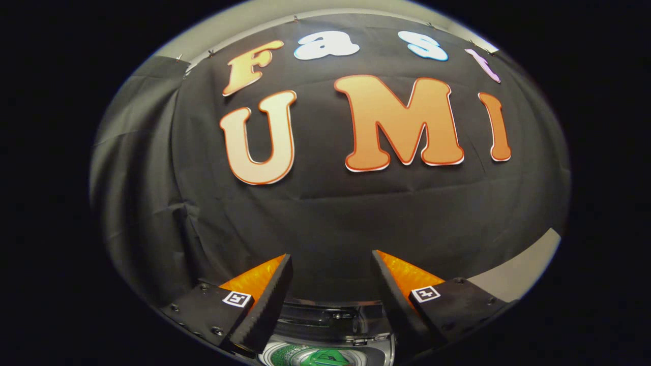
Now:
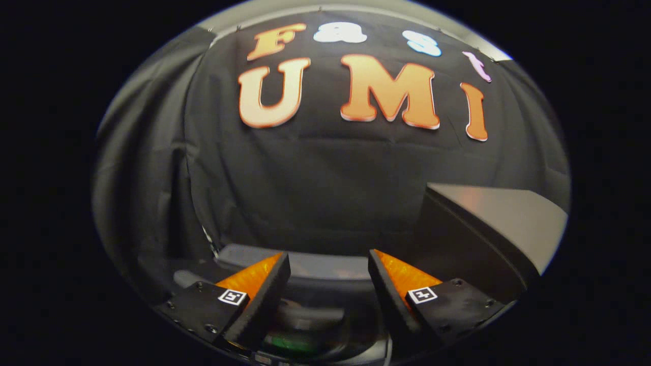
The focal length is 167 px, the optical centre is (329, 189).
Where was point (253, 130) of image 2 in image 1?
[249, 188]
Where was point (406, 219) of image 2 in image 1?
[427, 264]
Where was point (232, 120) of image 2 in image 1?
[226, 173]
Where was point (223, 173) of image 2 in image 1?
[231, 229]
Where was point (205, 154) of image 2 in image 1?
[207, 212]
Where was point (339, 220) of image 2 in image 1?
[359, 272]
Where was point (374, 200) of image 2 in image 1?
[394, 253]
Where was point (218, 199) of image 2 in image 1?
[232, 253]
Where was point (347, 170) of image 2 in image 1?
[362, 228]
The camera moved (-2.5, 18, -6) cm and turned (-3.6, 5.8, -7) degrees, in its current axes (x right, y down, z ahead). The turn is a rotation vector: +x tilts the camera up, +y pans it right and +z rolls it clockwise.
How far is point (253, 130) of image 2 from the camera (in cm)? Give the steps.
Match in image 1: (249, 188)
Lens distortion: too large to triangulate
Depth ≈ 53.8 cm
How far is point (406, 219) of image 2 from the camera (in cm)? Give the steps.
Match in image 1: (427, 264)
Lens distortion: too large to triangulate
Depth ≈ 57.2 cm
